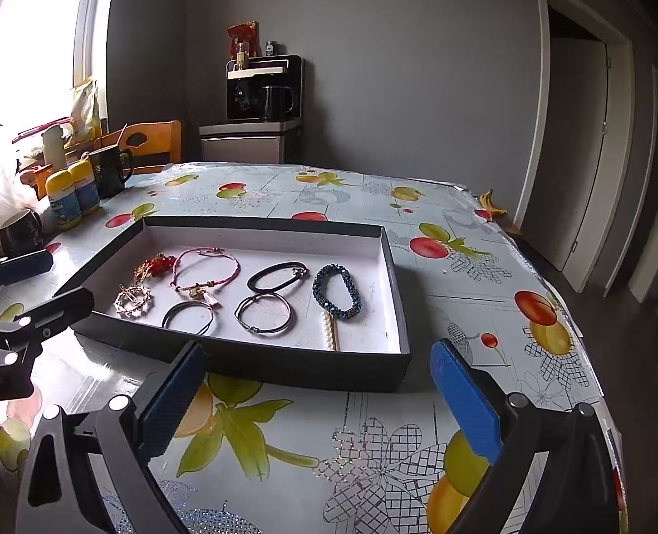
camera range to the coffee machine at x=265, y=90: 109.2 centimetres
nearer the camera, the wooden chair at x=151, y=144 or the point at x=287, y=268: The point at x=287, y=268
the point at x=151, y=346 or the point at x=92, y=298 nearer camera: The point at x=92, y=298
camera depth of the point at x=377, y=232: 28.8 centimetres
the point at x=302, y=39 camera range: 105.2 centimetres
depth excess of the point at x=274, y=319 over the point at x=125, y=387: 7.1 centimetres
